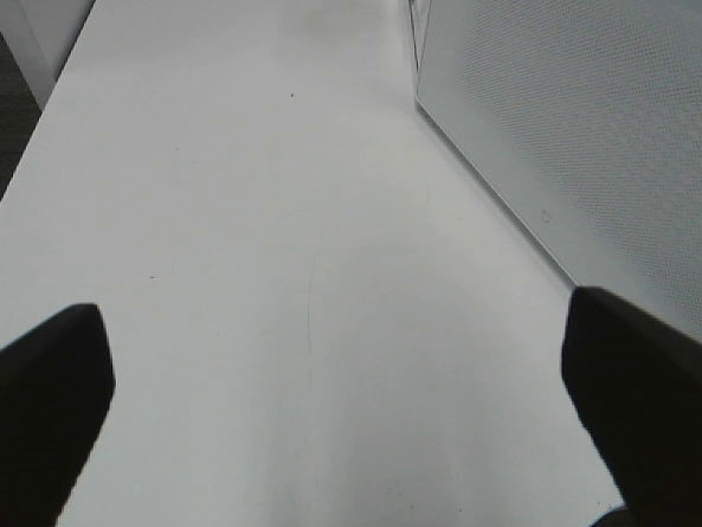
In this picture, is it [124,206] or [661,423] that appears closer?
[661,423]

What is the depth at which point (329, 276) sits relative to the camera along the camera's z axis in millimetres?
454

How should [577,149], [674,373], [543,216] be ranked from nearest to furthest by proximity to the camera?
[674,373]
[577,149]
[543,216]

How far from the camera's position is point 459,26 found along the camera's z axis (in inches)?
17.57

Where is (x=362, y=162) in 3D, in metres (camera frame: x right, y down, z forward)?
(0.011, -0.091, 0.522)

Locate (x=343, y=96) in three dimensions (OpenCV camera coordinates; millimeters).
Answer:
(-7, -166, 573)

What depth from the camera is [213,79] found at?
1.908ft

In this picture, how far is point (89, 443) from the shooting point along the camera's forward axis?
11.5 cm

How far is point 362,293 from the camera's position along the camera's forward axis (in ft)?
1.463

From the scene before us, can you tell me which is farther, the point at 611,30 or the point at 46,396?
the point at 611,30

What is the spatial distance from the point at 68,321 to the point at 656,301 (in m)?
0.349

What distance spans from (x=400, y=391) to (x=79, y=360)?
0.315 m

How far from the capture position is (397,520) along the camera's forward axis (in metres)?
0.360

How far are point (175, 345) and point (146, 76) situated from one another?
1.011 ft

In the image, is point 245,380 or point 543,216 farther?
point 543,216

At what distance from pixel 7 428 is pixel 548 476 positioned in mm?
354

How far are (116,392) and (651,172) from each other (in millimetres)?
358

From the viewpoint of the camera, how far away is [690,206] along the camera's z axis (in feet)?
1.024

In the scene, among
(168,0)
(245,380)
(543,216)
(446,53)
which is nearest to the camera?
(245,380)

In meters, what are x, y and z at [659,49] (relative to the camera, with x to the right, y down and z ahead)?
(0.154, -0.107, 0.292)

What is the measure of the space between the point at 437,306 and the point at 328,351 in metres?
0.090

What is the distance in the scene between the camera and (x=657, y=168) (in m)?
0.323

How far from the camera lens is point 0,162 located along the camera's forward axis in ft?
5.110
